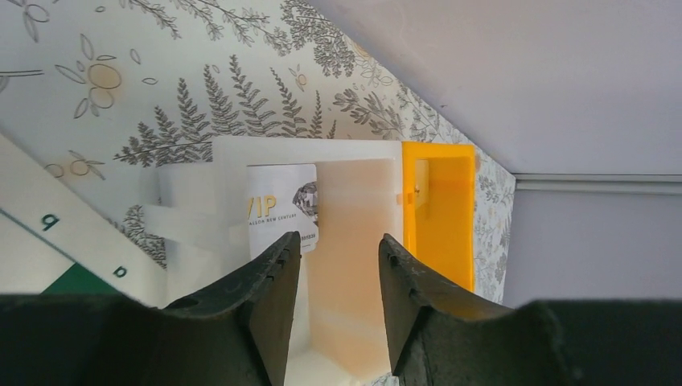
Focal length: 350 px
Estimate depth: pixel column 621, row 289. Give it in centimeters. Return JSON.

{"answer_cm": 56.8}

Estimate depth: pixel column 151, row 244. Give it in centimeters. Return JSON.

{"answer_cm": 17.6}

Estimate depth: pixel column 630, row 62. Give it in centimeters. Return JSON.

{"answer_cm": 26.4}

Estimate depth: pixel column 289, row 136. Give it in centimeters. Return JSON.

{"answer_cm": 23.9}

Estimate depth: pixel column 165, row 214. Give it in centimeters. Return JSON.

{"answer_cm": 15.6}

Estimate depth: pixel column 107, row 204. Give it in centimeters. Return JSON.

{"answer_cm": 15.9}

